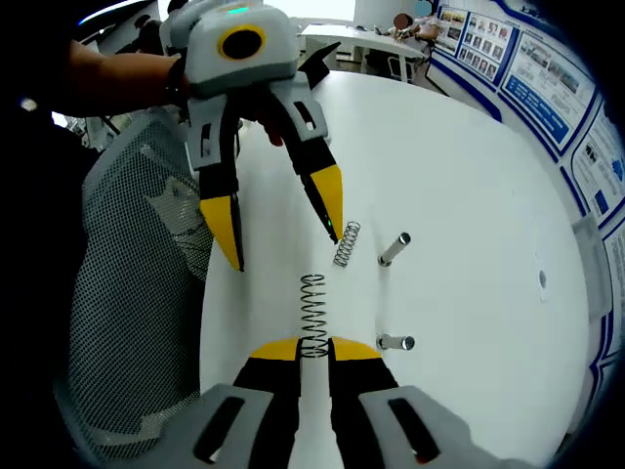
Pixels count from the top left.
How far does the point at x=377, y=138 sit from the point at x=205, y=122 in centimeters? About 30.5 cm
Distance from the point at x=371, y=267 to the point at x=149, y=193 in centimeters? About 27.5 cm
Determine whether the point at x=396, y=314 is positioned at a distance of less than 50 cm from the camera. Yes
